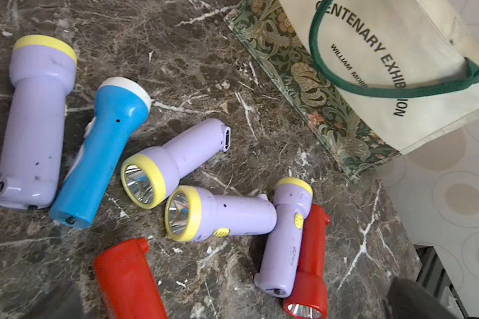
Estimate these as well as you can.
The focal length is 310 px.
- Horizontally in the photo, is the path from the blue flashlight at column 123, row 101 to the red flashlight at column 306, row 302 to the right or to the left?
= right
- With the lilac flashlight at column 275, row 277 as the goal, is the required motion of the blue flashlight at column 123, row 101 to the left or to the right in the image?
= right
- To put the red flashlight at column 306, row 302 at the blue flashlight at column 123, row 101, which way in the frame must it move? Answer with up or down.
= up
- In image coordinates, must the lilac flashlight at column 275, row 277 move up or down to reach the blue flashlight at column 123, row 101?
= up
